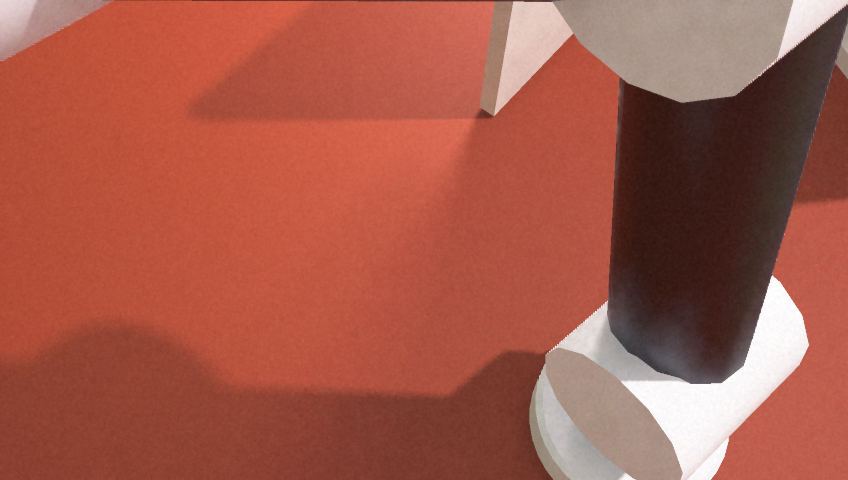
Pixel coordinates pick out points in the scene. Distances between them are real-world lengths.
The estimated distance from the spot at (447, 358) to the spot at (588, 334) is 165 millimeters.
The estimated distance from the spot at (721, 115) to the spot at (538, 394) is 291 millimeters.
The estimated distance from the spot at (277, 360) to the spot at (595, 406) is 227 millimeters.
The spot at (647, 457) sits 424 millimeters from the camera.
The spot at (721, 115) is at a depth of 272 millimeters.
